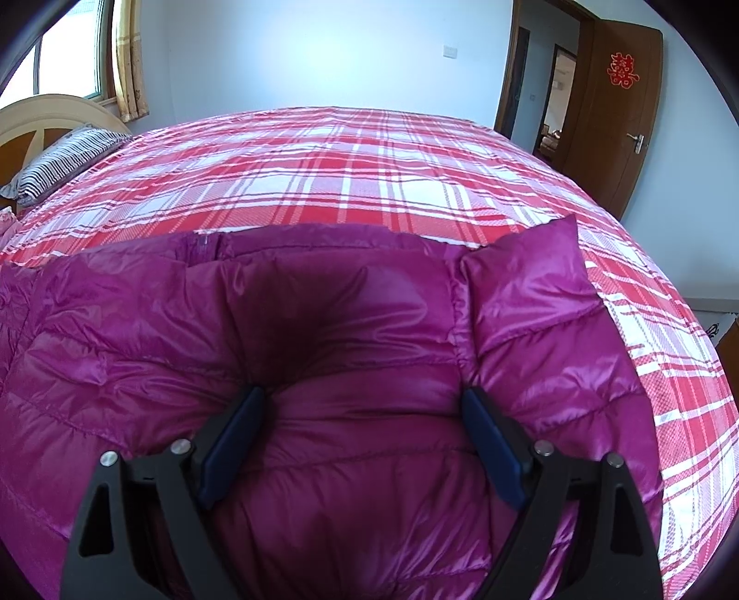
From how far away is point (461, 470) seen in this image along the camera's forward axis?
84 mm

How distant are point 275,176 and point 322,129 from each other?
1.036ft

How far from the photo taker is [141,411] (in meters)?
0.084

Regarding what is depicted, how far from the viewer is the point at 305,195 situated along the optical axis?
0.249 meters

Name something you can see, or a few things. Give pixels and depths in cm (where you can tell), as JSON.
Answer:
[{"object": "striped pillow", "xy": [69, 157]}, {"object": "headboard", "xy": [51, 116]}, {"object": "sleeve", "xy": [541, 314], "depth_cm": 11.2}, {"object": "jacket", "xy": [324, 323], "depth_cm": 11.0}, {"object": "brown door", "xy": [619, 106]}, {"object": "bedspread", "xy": [370, 176], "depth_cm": 29.2}]

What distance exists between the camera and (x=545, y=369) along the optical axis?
0.343 ft

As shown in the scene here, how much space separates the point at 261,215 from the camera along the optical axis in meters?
0.223

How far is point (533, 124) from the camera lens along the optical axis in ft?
8.427

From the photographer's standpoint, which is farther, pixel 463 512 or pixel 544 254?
pixel 544 254

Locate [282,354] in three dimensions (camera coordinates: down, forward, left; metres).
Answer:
(0.016, 0.108, 0.032)

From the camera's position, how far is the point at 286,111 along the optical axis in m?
0.761

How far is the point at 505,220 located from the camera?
0.249 meters

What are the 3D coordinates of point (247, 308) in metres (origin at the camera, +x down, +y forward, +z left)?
(-0.003, 0.108, 0.046)

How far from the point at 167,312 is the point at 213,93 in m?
2.265

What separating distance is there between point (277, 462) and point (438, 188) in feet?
0.983

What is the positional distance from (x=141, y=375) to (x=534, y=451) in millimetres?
148

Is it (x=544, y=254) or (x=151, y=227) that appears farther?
(x=151, y=227)

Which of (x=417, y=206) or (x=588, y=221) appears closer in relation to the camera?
(x=417, y=206)
